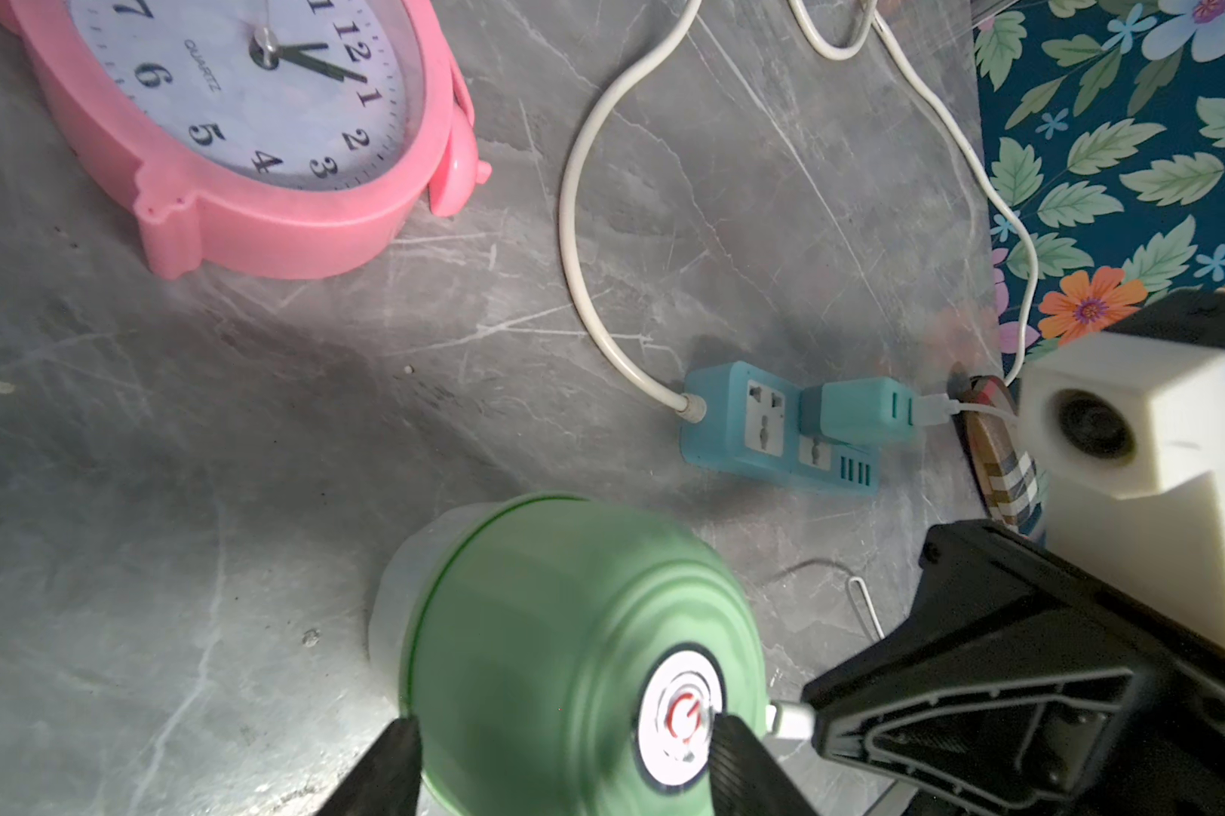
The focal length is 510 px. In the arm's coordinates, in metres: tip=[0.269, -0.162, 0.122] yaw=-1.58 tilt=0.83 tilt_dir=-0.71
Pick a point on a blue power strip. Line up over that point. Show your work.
Blue power strip: at (747, 438)
Where the gripper would land: (575, 741)
Gap right in the picture ≈ 0.165 m
Gap up in the picture ≈ 0.080 m
Picture right, in the arm's axes = (cos(yaw), sin(yaw)) = (cos(-1.58), sin(-1.58)) = (-0.009, -1.000)
Picture up, in the arm's axes = (-sin(yaw), cos(yaw)) = (1.000, -0.009)
Move = gap right · picture right + gap up · picture up = 0.165 · (-0.009, -1.000) + 0.080 · (1.000, -0.009) = (0.079, -0.166) m
New position = tip + move = (0.269, -0.162) + (0.079, -0.166) = (0.348, -0.328) m
Distance to move = √(0.079² + (-0.166)²) = 0.184 m
Lined up before moving (within 0.02 m)? 0.184 ≥ 0.02, so no
